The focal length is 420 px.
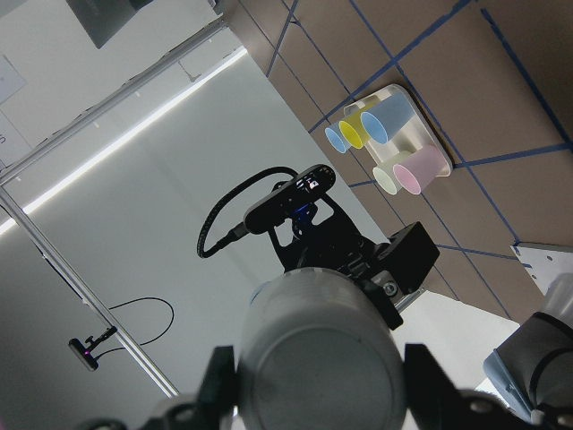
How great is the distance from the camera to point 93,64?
242.3 centimetres

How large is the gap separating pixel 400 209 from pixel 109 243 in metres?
1.828

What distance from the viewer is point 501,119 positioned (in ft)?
2.091

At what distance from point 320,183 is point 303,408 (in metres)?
0.230

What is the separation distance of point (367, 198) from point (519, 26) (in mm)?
922

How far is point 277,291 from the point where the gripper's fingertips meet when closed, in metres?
0.032

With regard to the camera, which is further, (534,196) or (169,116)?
(169,116)

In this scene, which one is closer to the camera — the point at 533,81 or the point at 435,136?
the point at 533,81

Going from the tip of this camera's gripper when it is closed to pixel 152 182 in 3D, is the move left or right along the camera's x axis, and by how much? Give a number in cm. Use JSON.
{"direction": "left", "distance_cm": 81.0}

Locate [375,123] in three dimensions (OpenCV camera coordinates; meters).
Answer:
(0.175, -0.184, 0.836)

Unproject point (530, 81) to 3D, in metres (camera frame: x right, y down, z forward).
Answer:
(0.318, -0.175, 0.545)

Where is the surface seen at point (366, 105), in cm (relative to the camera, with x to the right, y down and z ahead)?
(17.7, -24.8, 94.1)

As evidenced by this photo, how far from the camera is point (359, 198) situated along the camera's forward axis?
1484 mm

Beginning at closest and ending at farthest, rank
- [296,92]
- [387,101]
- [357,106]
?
1. [387,101]
2. [357,106]
3. [296,92]

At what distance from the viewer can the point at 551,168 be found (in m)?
0.618

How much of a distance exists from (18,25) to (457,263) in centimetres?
260.8

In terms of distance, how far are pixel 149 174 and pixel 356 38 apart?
1887 millimetres

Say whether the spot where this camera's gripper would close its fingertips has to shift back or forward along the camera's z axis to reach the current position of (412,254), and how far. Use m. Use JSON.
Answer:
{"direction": "forward", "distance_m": 0.104}

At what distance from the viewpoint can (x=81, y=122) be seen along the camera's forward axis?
133.7 centimetres

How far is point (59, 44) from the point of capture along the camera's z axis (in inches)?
93.52

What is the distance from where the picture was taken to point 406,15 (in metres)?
0.659

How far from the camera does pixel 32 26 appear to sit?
234.1 centimetres

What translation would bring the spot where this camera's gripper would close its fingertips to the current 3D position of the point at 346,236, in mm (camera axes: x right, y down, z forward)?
(33, -41, 166)

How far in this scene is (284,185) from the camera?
355 millimetres

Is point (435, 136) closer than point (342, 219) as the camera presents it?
No

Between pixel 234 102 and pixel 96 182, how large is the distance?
928 millimetres

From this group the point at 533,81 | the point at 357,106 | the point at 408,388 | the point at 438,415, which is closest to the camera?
the point at 438,415
